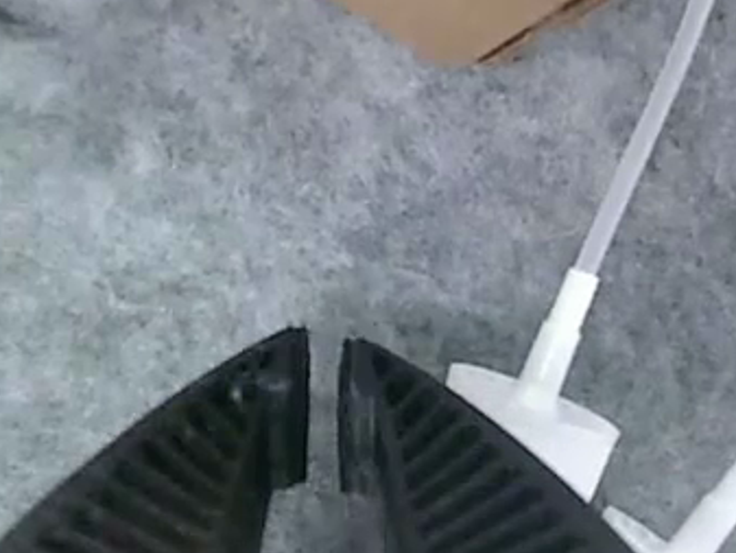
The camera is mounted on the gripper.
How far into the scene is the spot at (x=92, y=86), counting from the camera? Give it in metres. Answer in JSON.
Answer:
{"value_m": 0.132}
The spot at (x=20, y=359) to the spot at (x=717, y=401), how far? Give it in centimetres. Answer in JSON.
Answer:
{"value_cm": 9.8}
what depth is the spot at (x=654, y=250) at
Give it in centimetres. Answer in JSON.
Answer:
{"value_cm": 14.4}
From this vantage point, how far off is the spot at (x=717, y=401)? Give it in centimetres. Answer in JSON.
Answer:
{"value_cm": 14.6}
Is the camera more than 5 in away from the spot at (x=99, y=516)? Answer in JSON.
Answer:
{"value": false}
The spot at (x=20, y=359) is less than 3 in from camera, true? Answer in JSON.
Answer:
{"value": false}
